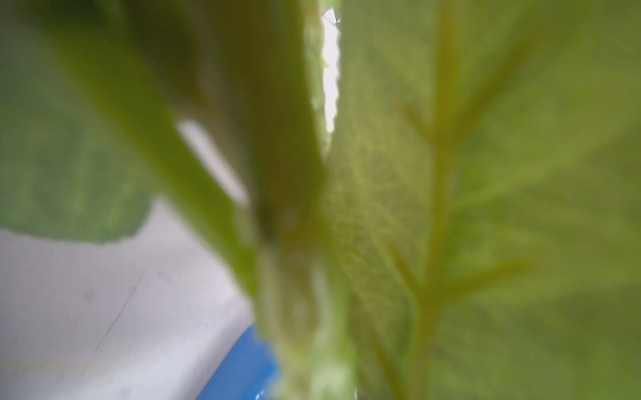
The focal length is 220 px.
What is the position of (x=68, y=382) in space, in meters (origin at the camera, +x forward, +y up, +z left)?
(0.106, -0.080, 0.123)

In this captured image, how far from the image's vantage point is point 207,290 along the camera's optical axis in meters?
0.158

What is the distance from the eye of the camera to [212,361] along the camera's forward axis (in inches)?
5.98

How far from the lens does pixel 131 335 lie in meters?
0.126

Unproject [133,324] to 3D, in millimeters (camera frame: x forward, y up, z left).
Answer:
(127, -65, 110)

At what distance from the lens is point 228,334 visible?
162 mm

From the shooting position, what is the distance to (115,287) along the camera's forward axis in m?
0.125

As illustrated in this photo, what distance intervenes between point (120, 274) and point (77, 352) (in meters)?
0.036

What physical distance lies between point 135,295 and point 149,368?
40 mm

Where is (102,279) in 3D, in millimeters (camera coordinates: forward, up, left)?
(122, -39, 122)

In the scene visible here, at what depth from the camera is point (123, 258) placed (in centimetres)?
12.9

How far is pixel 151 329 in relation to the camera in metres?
0.132

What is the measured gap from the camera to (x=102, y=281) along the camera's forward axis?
12.2 centimetres

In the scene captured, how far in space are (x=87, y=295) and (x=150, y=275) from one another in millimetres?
27

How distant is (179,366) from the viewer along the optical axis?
13.9cm
